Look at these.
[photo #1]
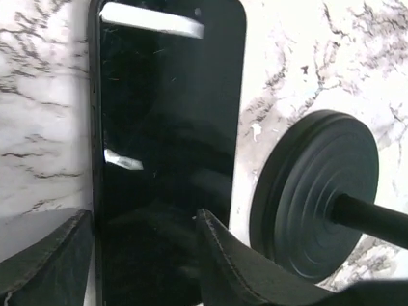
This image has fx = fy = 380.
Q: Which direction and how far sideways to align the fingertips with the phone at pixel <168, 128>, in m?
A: 0.010 to the right
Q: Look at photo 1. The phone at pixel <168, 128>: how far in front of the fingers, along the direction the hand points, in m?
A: 0.031
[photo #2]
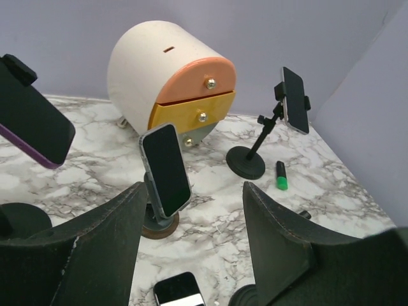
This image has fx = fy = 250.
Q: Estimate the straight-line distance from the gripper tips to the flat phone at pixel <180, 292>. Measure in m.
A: 0.311
